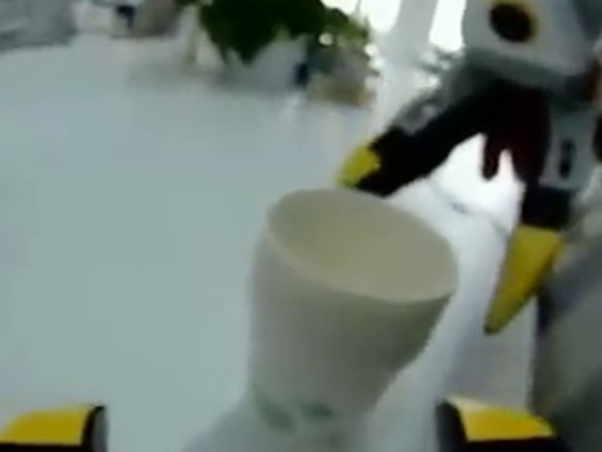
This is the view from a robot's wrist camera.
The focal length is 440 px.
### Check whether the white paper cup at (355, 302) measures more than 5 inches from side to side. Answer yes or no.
No.

